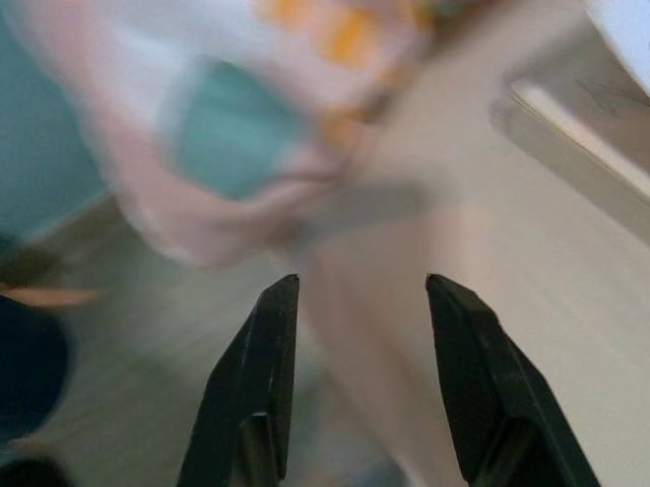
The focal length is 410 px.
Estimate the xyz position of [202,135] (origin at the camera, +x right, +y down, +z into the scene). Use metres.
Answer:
(-0.039, -0.032, 0.129)

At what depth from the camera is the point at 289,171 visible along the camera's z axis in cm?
15.0

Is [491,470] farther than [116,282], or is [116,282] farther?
[116,282]

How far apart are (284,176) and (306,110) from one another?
0.027m

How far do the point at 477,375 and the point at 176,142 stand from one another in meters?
0.110

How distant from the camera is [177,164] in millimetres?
139

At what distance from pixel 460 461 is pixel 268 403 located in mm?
45

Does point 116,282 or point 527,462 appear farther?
point 116,282

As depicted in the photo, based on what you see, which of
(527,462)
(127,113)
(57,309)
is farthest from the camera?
(57,309)

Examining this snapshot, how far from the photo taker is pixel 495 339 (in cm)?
8.0

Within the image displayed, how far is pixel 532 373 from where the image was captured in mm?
74

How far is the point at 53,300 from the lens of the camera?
0.828 metres

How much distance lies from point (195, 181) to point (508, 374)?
0.113 metres

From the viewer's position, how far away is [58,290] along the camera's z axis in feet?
2.751

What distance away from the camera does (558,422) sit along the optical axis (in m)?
0.066

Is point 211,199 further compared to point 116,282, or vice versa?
point 116,282

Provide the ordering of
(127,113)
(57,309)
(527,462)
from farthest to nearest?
(57,309)
(127,113)
(527,462)

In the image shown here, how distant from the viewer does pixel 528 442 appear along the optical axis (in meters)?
0.067

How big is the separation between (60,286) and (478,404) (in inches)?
37.78

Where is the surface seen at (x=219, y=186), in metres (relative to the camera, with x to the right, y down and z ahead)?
(-0.039, -0.019, 0.149)

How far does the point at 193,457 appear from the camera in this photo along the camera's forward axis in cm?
6.2

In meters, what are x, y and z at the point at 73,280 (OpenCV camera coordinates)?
(-0.518, 0.089, 0.841)
